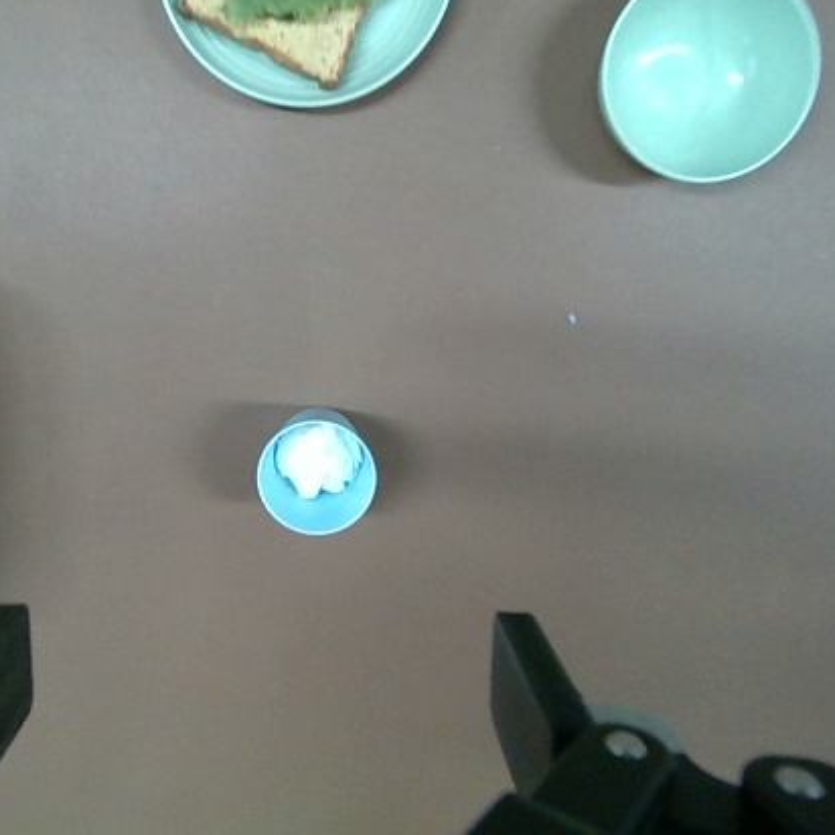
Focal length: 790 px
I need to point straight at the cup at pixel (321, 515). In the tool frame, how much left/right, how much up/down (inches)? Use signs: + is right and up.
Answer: +0.6, -3.1
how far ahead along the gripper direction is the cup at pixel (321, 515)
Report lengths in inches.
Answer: 14.3
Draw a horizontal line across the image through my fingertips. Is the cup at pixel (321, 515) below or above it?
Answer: above
